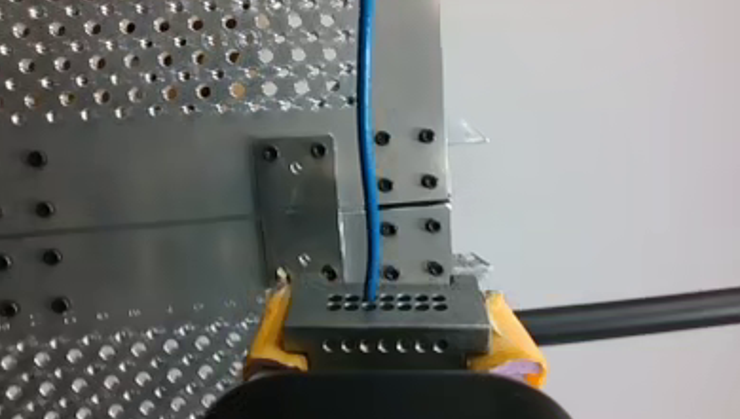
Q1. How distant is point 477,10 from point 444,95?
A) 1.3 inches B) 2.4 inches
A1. B

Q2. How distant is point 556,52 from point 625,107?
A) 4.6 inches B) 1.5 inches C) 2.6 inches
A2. C

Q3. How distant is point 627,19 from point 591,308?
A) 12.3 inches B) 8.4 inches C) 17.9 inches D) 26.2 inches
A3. B

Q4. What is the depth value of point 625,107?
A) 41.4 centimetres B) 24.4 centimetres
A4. A

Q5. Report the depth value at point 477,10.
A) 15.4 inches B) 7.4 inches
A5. A

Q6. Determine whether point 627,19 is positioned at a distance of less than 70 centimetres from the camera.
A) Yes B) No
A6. A

